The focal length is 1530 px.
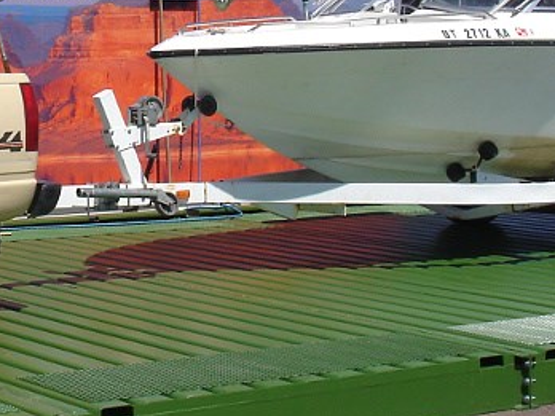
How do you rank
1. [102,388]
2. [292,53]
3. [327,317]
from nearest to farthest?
1. [102,388]
2. [327,317]
3. [292,53]

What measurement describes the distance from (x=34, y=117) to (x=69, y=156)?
466 cm

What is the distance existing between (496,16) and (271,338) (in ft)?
12.3

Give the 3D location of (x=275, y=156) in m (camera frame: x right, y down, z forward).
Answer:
(-0.02, -0.46, 13.92)

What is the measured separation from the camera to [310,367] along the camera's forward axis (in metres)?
7.00

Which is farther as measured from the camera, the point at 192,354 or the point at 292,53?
the point at 292,53

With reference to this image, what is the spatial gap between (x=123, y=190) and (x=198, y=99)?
123 cm

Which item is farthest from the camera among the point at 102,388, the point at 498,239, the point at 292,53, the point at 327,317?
the point at 498,239

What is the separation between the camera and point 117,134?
32.8 ft

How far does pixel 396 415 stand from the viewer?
6.90 metres

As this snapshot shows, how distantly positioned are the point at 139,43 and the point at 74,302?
5.04 m

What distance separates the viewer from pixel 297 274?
10234 mm

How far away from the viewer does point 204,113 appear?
10.7m

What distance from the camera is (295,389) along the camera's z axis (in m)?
6.51

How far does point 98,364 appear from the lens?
703 centimetres

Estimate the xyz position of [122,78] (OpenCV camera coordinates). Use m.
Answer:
(-1.36, -1.14, 13.46)

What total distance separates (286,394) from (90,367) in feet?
3.23

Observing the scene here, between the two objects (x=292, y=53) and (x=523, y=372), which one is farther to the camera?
(x=292, y=53)

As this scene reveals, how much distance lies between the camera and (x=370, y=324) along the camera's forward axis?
8342 mm

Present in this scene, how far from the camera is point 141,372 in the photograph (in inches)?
267

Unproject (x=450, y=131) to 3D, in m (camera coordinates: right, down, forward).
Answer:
(1.17, -0.53, 10.68)

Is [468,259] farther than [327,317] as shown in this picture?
Yes

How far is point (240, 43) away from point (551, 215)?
453 cm
